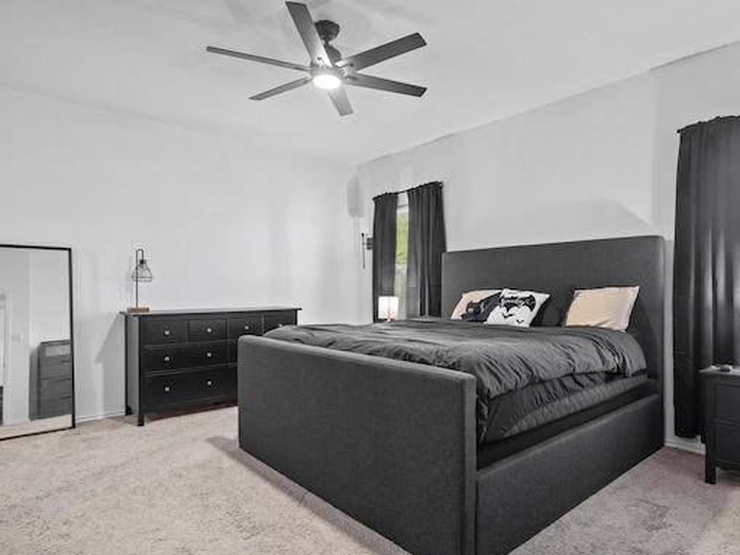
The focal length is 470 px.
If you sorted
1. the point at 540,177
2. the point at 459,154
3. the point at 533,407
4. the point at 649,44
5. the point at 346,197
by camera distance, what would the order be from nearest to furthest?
the point at 533,407 < the point at 649,44 < the point at 540,177 < the point at 459,154 < the point at 346,197

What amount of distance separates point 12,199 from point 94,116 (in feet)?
3.17

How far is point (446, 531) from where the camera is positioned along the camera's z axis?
1.73 meters

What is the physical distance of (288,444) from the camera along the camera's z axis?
8.71 feet

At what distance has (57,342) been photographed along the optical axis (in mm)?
3981

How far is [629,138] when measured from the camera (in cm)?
348

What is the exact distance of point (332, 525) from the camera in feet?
7.10

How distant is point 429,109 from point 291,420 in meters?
2.94

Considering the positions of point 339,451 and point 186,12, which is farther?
point 186,12

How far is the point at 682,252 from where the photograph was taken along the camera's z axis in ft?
10.0

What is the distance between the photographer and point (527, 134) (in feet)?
13.7

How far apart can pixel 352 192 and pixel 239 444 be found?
369cm

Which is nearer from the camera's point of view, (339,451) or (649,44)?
(339,451)

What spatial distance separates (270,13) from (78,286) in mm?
2861

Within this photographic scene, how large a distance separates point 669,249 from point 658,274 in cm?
22

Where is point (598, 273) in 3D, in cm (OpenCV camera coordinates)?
(174, -3, 350)

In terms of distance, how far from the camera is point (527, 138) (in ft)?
13.7

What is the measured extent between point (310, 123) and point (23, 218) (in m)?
2.50

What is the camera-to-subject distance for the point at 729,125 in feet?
9.49

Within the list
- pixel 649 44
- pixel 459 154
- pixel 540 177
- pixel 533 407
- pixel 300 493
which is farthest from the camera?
pixel 459 154

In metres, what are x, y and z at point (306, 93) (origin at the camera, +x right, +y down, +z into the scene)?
(-0.51, -1.49, 3.88)

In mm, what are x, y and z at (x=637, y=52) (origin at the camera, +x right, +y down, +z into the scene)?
(1811, -1515, 3116)

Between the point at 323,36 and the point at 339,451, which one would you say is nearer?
the point at 339,451
